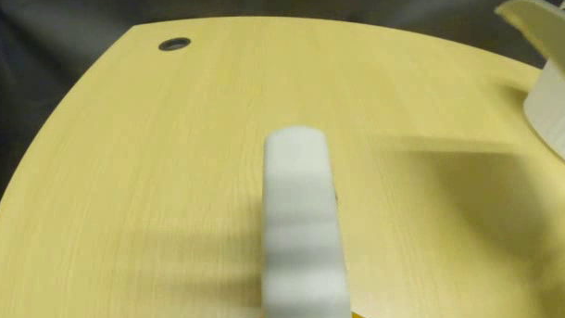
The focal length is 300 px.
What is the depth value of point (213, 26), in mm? 563 mm
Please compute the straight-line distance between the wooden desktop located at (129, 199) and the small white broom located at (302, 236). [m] 0.210 m
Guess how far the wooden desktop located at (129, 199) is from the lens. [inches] 10.3 in
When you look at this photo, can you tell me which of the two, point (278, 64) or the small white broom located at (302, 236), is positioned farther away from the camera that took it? point (278, 64)
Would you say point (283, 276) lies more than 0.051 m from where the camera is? yes
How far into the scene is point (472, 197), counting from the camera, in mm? 281 mm
